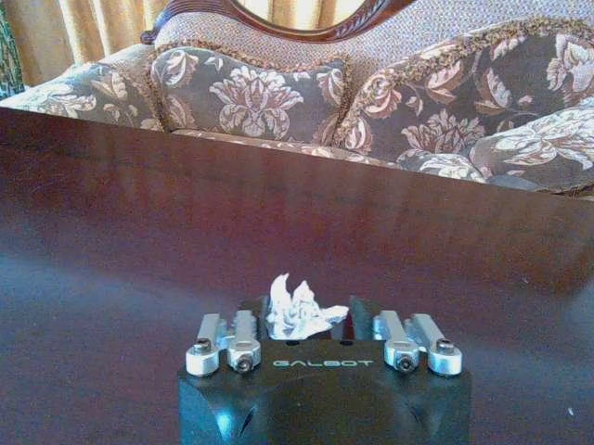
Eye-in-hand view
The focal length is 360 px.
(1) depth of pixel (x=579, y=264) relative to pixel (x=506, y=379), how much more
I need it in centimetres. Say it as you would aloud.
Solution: eight centimetres
